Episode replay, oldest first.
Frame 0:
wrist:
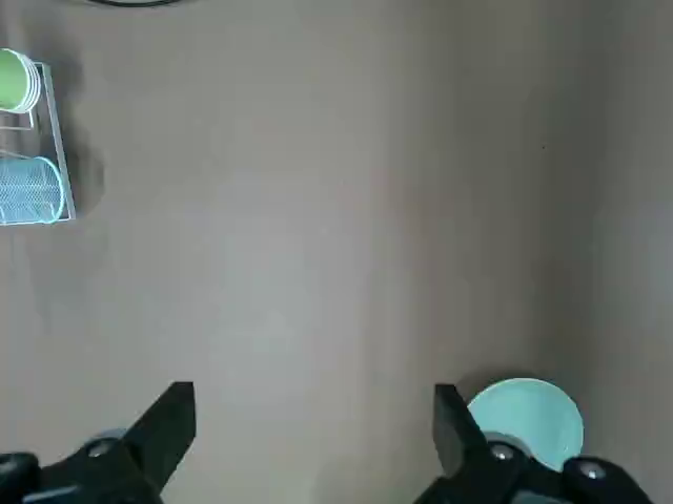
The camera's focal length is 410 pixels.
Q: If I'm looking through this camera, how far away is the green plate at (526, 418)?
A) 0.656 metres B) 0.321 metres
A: A
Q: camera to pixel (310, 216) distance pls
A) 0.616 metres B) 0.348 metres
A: A
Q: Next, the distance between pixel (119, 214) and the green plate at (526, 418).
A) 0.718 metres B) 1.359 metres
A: A
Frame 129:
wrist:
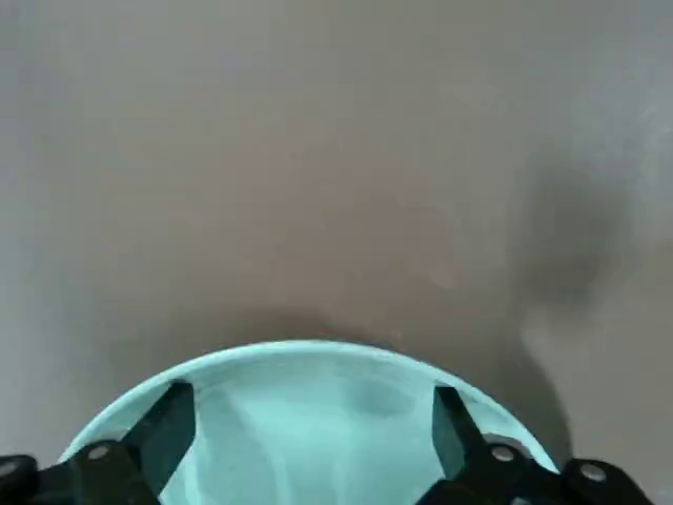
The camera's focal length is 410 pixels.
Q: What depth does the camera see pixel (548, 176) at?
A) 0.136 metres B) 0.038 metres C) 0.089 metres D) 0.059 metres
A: A
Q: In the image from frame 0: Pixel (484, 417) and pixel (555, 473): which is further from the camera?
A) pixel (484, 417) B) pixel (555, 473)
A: A
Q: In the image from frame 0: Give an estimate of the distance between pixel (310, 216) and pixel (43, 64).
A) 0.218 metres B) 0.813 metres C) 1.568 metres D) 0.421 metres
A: D
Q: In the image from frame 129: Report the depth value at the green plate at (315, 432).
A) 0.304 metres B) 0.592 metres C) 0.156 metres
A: C
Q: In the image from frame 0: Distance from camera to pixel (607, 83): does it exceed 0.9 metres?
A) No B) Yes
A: A
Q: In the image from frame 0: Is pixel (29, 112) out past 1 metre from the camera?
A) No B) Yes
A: A
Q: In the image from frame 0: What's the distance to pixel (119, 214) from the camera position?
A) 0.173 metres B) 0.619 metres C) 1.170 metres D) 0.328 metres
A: B
